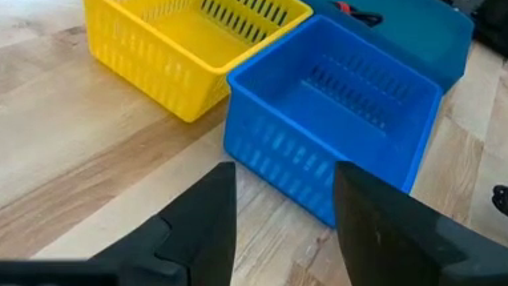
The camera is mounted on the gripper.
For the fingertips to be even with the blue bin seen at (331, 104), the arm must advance 24 cm.
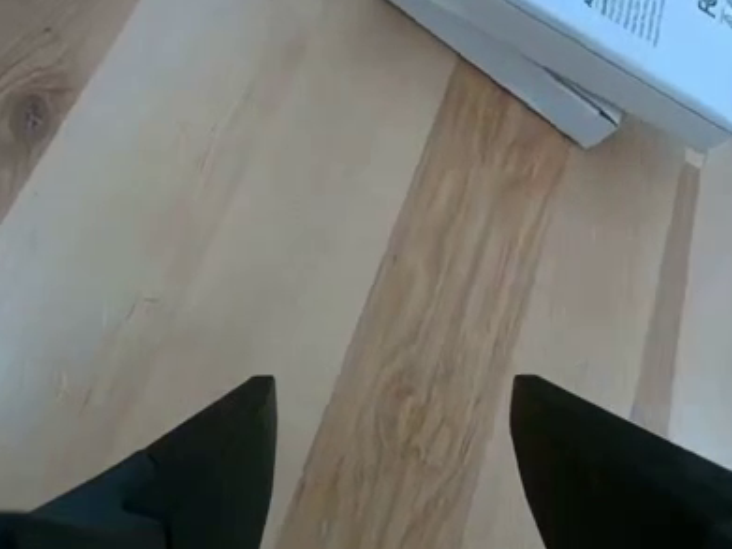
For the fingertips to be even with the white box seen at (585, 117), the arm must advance 10 cm.
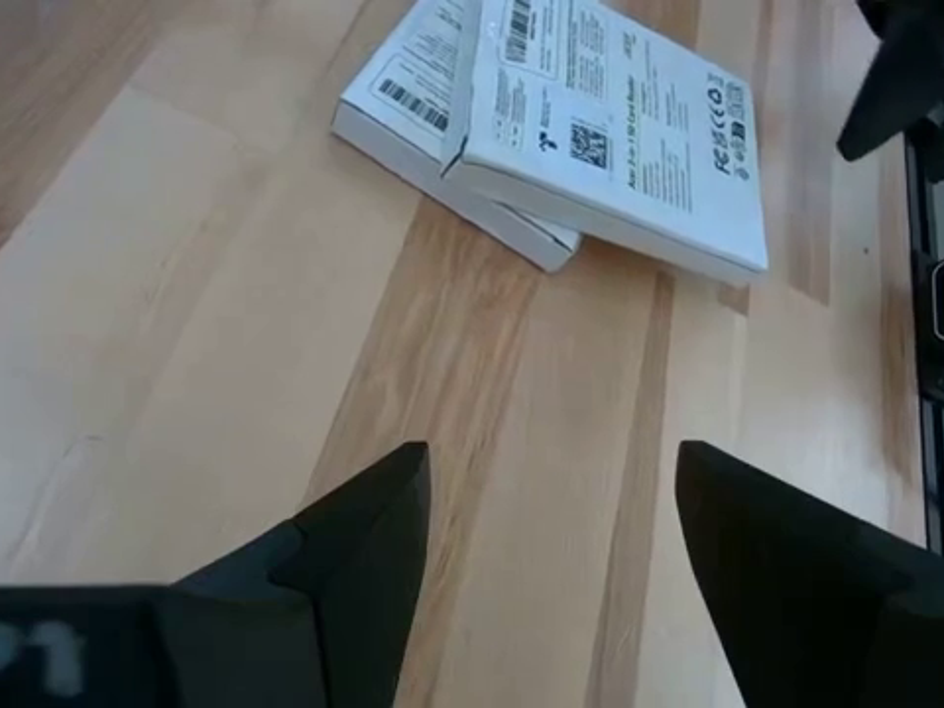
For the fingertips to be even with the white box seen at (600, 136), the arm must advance 11 cm.
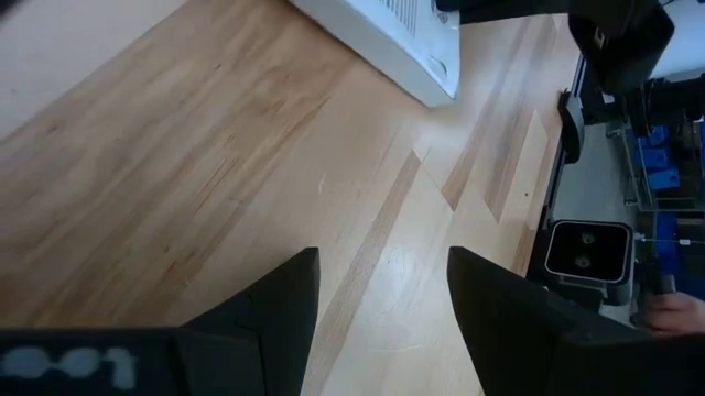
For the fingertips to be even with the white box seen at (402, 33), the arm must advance 4 cm.
